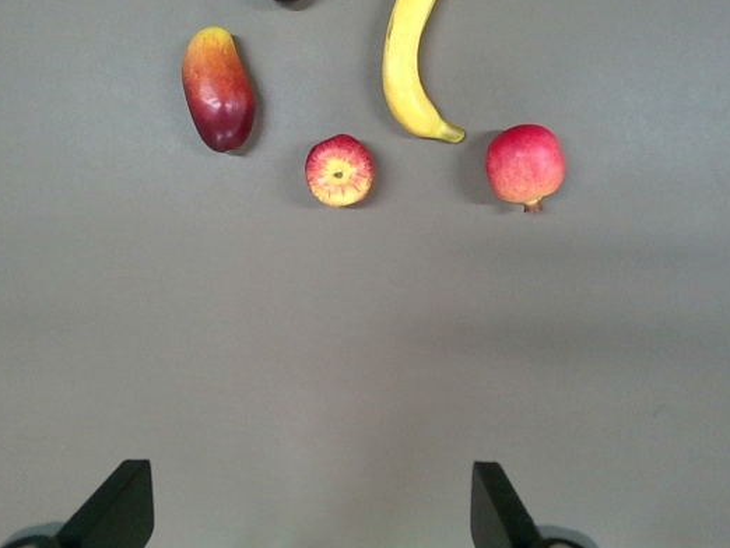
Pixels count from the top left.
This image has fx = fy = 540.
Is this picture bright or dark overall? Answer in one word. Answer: Bright
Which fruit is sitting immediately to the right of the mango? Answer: The apple is immediately to the right of the mango.
What distance is the surface at <590, 185> from the camera at? Answer: 59.5 centimeters
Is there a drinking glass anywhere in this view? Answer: No, there is no drinking glass in view.
How far would I have to move to get from the surface at <330, 137> to the banana located at <413, 49> in a straight line? Answer: 12.3 centimeters
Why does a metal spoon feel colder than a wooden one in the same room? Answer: Metal conducts heat away from your hand faster than wood does.
How far from the camera would you say the banana located at <413, 49> is? Answer: 54.0 centimeters
